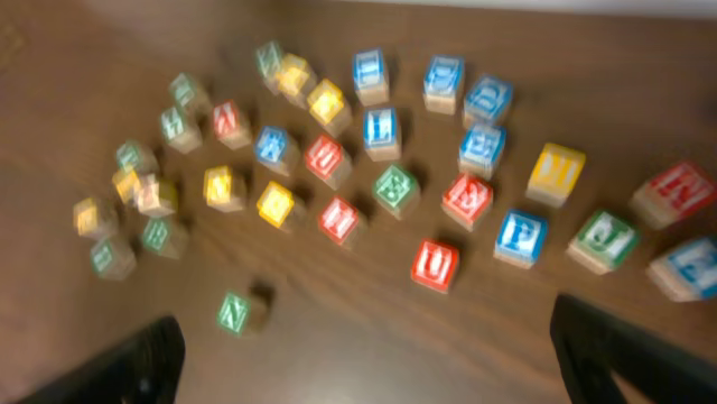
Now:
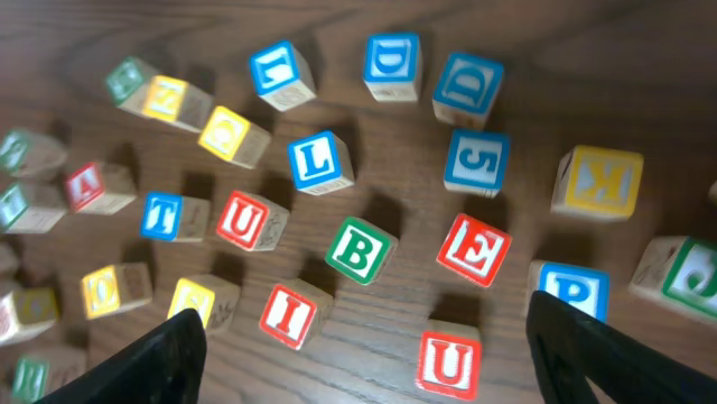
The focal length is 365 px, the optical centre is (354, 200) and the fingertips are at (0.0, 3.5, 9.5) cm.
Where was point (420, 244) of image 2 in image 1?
[435, 199]
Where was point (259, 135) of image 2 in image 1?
[346, 107]
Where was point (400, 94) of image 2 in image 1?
[444, 95]
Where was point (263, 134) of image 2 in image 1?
[349, 108]
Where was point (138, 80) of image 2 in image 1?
[275, 54]
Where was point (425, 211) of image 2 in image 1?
[443, 176]
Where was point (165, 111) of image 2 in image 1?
[287, 77]
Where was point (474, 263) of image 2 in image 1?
[466, 208]
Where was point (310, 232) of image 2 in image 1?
[365, 179]
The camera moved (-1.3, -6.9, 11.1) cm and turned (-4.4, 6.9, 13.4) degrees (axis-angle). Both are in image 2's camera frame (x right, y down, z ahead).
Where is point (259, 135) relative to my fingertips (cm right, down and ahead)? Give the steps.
Same point in image 1: (346, 107)
Lens distortion: small
Corrected for the turn = (346, 107) rotated by (4.4, -6.9, -13.4) degrees = (276, 85)
Disparity in y = 85 − 135 = -50 px
Pixels from centre = 85 − 200 = -115 px
Depth = (focal length × move down − pixels from centre × move ahead) ÷ disparity = (365 × (-6.9) − (-115) × 11.1) ÷ (-50) = (-2518.5 − (-1276.5)) ÷ (-50) = -1242 ÷ (-50) = 24.8 cm
Right of the camera = (x − centre x) × depth ÷ focal length = (259 − 354) × 24.8 ÷ 365 = -6.5 cm
Down from the camera = (y − centre y) × depth ÷ focal length = (135 − 200) × 24.8 ÷ 365 = -4.4 cm
Offset = (right, down, depth) − fingertips = (-6.5, -4.4, 24.8) − (0.0, 3.5, 9.5) = (-6.5, -7.9, 15.3) cm
Between the fingers? no
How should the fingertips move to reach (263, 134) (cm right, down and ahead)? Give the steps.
Same point in image 1: (349, 108)
Lens distortion: small
Corrected for the turn = (349, 108) rotated by (4.4, -6.9, -13.4) degrees = (279, 85)
Disparity in y = 85 − 134 = -49 px
Pixels from centre = 85 − 200 = -115 px
Depth = (focal length × move down − pixels from centre × move ahead) ÷ disparity = (365 × (-6.9) − (-115) × 11.1) ÷ (-49) = (-2518.5 − (-1276.5)) ÷ (-49) = -1242 ÷ (-49) = 25.3 cm
Right of the camera = (x − centre x) × depth ÷ focal length = (263 − 354) × 25.3 ÷ 365 = -6.3 cm
Down from the camera = (y − centre y) × depth ÷ focal length = (134 − 200) × 25.3 ÷ 365 = -4.6 cm
Offset = (right, down, depth) − fingertips = (-6.3, -4.6, 25.3) − (0.0, 3.5, 9.5) = (-6.3, -8.1, 15.8) cm
Between the fingers? no
